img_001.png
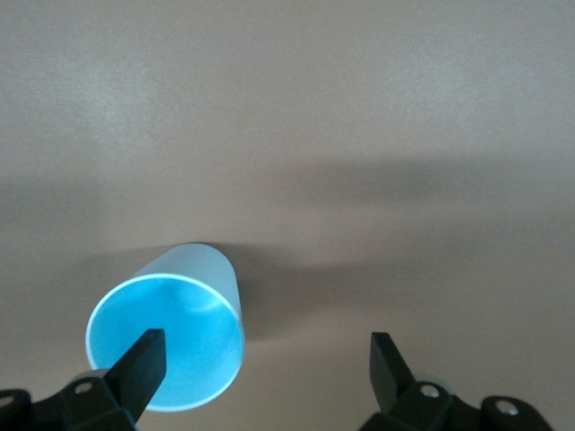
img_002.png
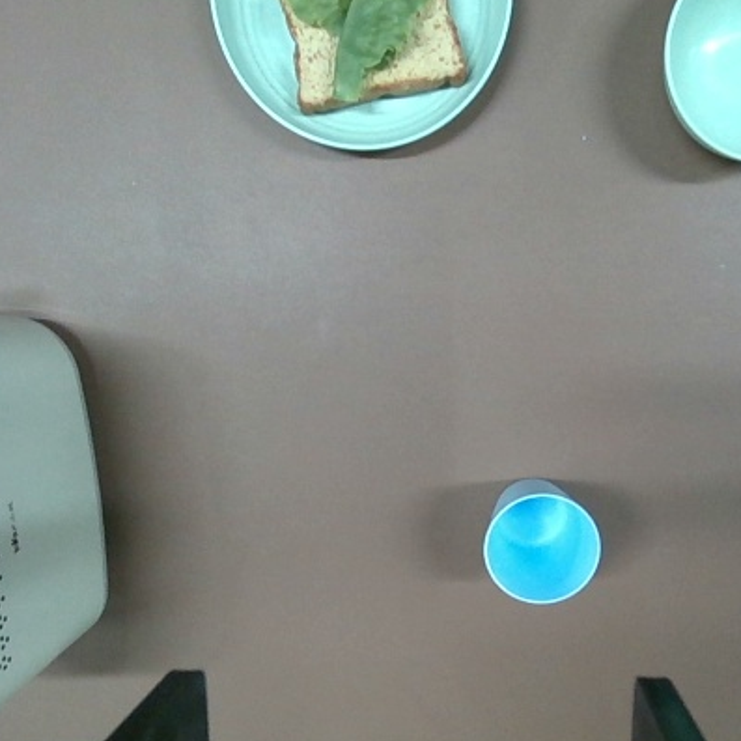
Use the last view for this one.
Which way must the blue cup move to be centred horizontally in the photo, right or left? left
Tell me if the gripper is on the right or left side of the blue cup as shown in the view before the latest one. right
